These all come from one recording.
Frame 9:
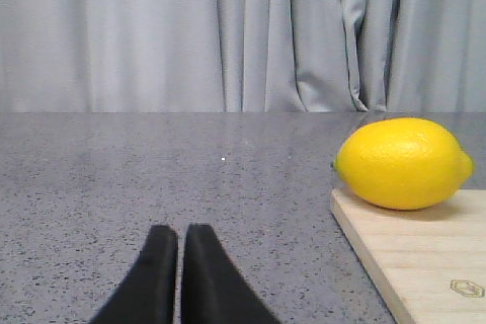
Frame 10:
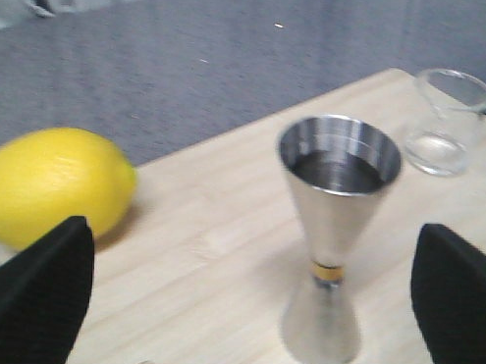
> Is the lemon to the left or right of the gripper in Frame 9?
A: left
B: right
B
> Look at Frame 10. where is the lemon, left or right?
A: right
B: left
B
